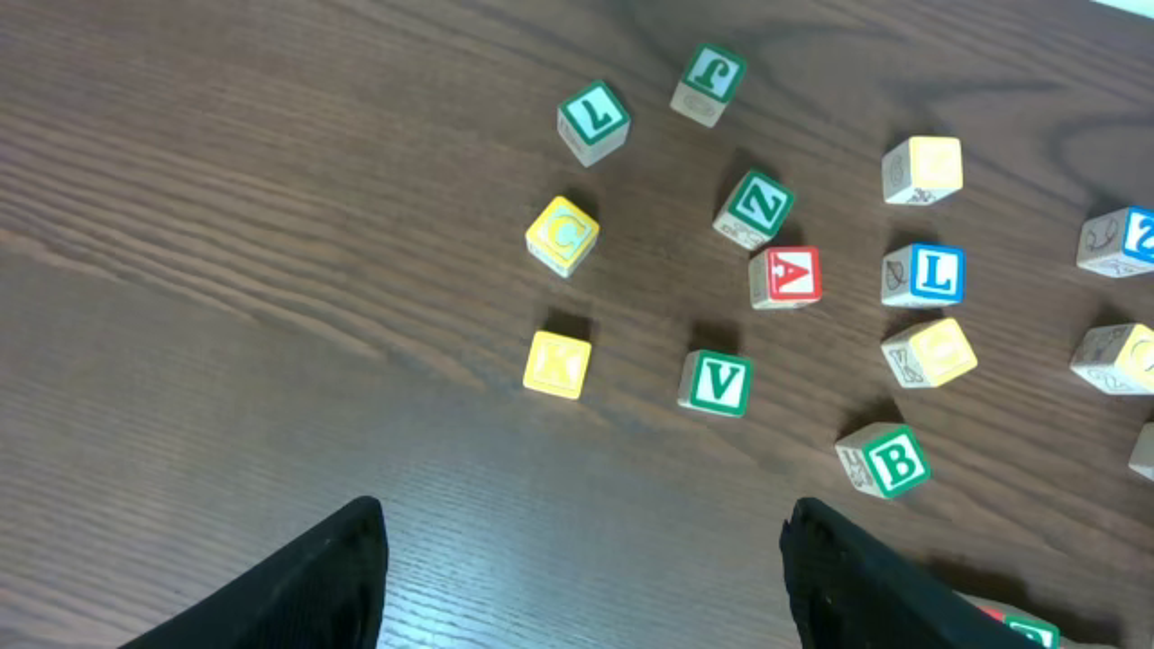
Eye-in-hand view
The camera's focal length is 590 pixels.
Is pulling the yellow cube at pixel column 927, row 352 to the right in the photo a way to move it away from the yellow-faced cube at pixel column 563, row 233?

yes

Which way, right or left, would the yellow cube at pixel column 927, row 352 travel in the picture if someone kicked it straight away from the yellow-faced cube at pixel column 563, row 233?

right

